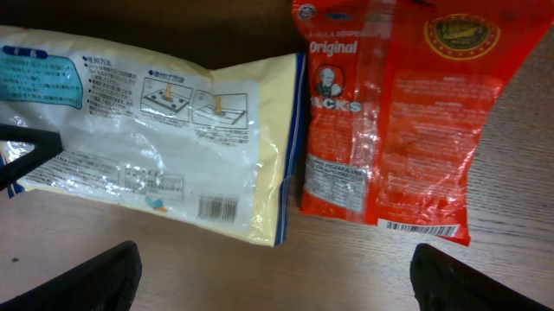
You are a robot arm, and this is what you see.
<question>How far from the surface at (469, 225) is the surface at (259, 117)? Tell me briefly.</question>
<answer>Between the surface at (259, 117) and the surface at (469, 225), the distance is 178 mm.</answer>
<question>How far from the surface at (186, 226) is the surface at (179, 229)? Tell me briefly.</question>
<answer>Between the surface at (179, 229) and the surface at (186, 226), the distance is 8 mm.</answer>
<question>How far from the surface at (337, 188) is the surface at (73, 43)? Tell me briefly.</question>
<answer>Between the surface at (73, 43) and the surface at (337, 188), the distance is 176 mm.</answer>
